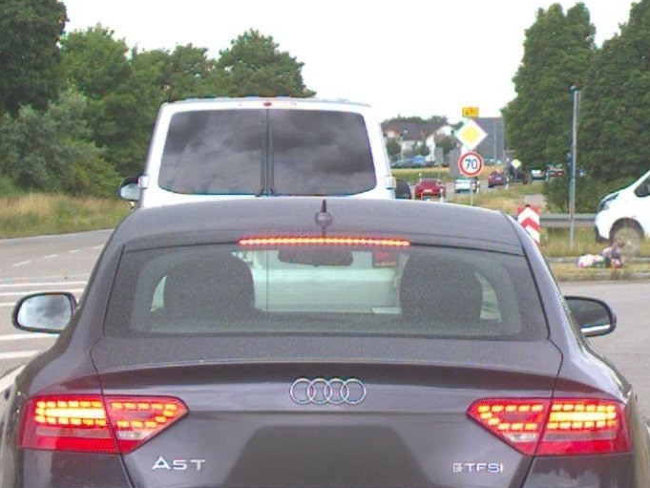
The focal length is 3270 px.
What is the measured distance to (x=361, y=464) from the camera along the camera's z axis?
821cm

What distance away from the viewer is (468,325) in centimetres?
887

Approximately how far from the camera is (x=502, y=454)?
8.11 metres

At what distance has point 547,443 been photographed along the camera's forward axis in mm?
8152

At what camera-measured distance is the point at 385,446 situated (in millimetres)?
8121

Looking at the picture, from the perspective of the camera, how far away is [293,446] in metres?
8.13

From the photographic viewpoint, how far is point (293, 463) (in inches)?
325
